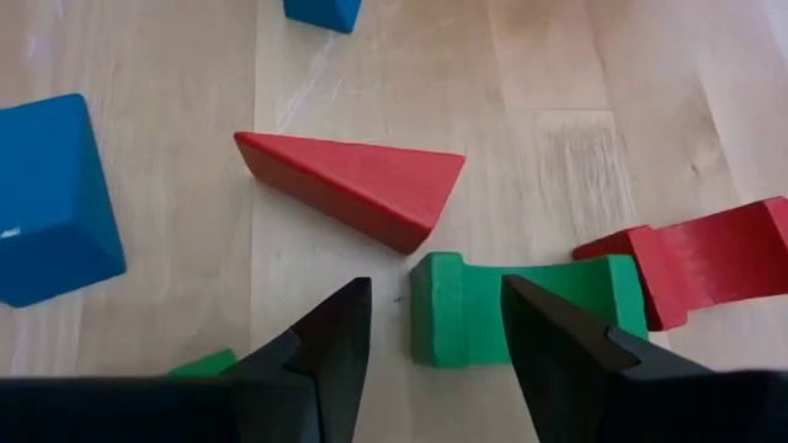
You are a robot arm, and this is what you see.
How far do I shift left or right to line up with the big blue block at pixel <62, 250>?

0.099m left

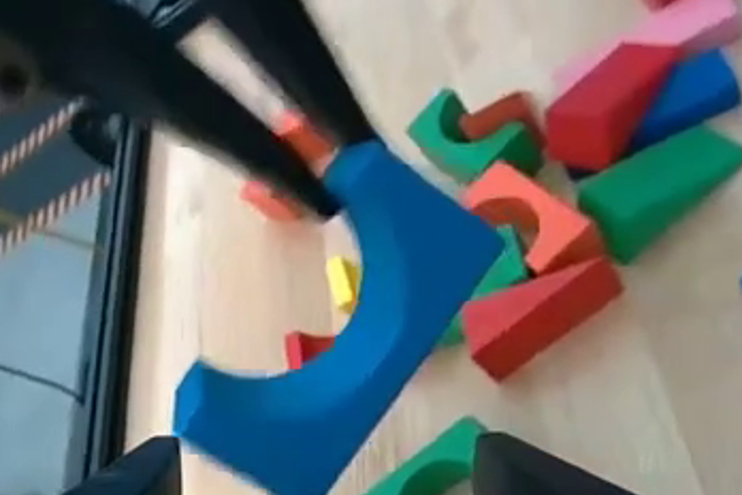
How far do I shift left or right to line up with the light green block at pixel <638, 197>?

0.136m right

